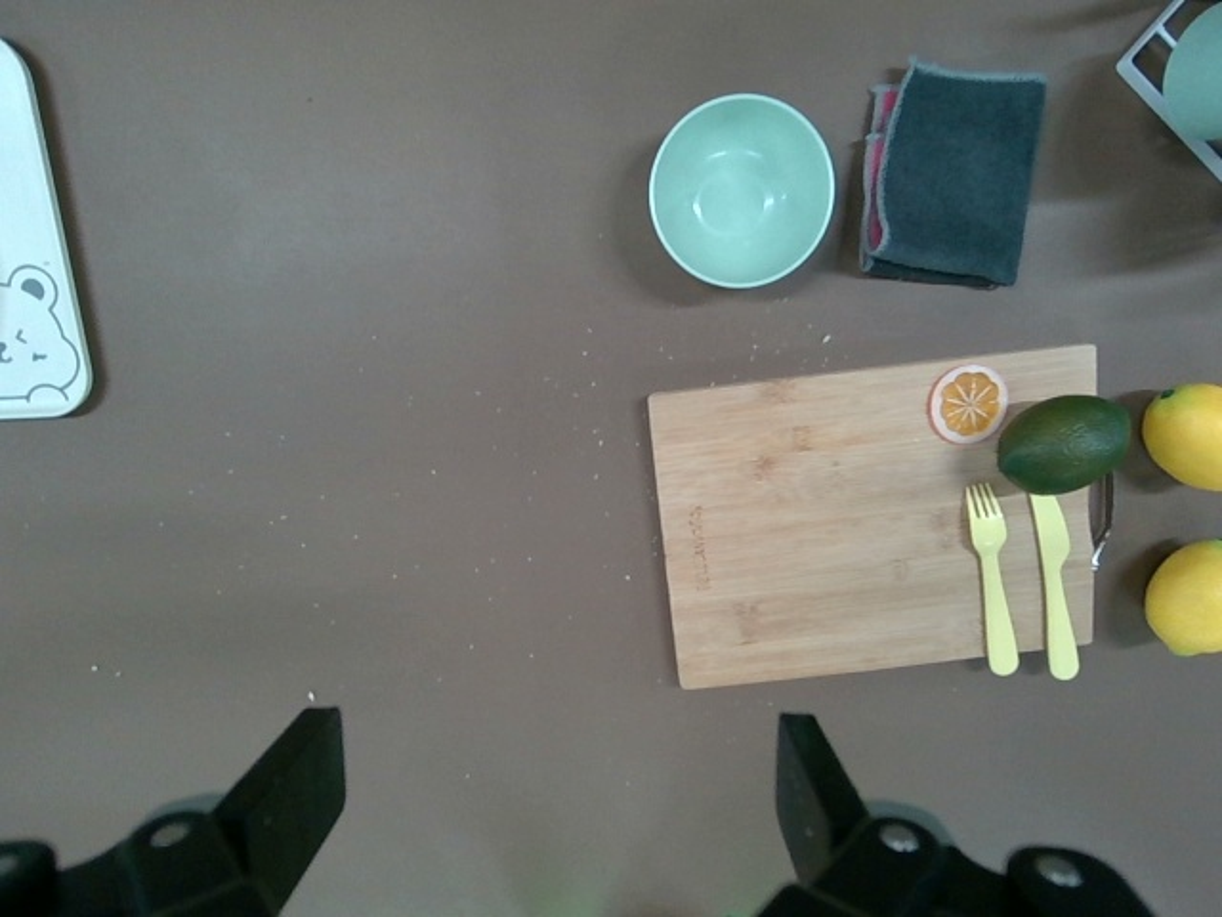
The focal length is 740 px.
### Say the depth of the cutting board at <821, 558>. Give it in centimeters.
56.7 cm

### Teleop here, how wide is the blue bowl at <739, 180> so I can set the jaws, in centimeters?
11.9 cm

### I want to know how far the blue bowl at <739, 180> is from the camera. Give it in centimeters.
51.1 cm

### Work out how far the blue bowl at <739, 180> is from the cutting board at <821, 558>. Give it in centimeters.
28.4 cm

